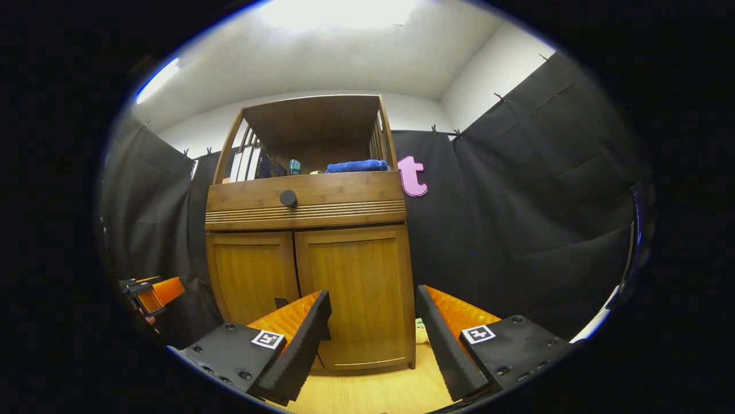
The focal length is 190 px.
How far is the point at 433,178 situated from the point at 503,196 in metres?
0.494

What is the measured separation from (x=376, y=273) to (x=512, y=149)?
1098mm

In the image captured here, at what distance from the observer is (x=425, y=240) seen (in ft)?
3.512

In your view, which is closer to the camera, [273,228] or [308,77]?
[273,228]

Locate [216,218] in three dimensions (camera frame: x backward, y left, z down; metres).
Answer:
(-0.380, 0.424, 0.024)

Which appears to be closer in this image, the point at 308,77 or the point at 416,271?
the point at 416,271

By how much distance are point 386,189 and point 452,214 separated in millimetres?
819

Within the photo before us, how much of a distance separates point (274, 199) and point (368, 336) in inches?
18.96

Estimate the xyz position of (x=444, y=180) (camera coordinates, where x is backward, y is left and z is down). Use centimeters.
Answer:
(-116.8, -52.7, -24.2)

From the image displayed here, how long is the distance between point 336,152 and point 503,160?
1.015m

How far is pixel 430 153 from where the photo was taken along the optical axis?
1.221 m

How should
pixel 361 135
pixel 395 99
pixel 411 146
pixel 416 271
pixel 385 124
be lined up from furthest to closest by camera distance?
1. pixel 395 99
2. pixel 411 146
3. pixel 416 271
4. pixel 361 135
5. pixel 385 124

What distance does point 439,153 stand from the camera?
122.8 centimetres

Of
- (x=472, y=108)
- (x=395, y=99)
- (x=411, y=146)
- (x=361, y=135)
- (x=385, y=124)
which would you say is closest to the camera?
(x=385, y=124)

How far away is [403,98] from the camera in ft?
6.814

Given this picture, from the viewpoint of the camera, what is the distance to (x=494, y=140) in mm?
922

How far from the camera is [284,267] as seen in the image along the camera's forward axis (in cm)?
40.1

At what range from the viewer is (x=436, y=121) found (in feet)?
6.604

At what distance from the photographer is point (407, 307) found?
41.3cm

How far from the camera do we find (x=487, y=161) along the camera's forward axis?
1010mm

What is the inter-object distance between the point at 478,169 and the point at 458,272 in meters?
0.804

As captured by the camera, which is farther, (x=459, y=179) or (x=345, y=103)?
(x=459, y=179)

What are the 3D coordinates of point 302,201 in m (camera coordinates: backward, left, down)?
(-0.433, 0.164, -0.027)
